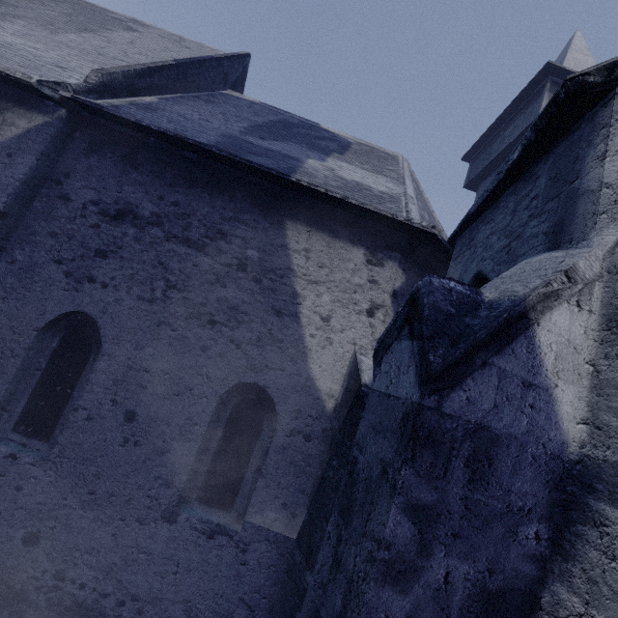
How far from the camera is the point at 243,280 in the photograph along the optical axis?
16.5 ft

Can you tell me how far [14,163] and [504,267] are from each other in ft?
22.8

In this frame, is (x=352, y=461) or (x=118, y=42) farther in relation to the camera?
(x=118, y=42)

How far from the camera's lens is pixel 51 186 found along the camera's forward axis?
16.6ft

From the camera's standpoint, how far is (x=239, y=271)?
5039mm

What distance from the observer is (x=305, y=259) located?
5.15 meters

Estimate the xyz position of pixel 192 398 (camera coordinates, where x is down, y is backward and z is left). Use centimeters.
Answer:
(134, -465, 175)

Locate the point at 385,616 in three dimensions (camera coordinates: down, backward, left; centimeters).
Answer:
(144, -145, -36)

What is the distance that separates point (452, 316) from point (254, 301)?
361 cm

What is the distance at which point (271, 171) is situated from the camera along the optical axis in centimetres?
471

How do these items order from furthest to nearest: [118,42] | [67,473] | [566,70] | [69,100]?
[566,70] → [118,42] → [69,100] → [67,473]

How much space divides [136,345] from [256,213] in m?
2.83

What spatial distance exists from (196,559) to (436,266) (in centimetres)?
612

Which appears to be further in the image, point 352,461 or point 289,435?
point 289,435

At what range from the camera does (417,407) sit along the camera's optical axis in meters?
1.60

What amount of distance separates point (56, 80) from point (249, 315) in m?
4.74

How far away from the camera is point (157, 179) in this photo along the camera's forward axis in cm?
522

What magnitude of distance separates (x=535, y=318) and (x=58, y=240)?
6276 mm

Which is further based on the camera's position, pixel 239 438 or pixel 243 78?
pixel 243 78

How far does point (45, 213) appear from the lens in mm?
4988

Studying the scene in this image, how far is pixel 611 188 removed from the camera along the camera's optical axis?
7.22ft

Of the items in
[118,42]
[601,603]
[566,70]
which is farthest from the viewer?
[566,70]

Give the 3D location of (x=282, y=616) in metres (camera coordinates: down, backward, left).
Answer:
(3.96, -3.98, 0.34)
